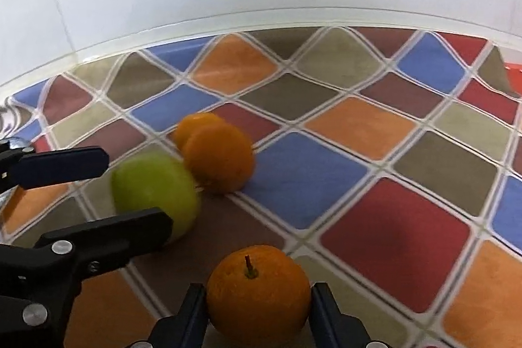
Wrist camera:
> Imagine showing someone this image flipped left-to-right; which object would they see farther right, the orange at x=258, y=291 or the green apple?
the green apple
> If the green apple and the orange at x=258, y=291 were accidentally swapped, on which side of the orange at x=258, y=291 would the green apple then be, right or left?
right
> Does hugging the left side of the frame give less or more clearance from the patterned counter cloth at x=451, y=219 than hugging the right side?
more
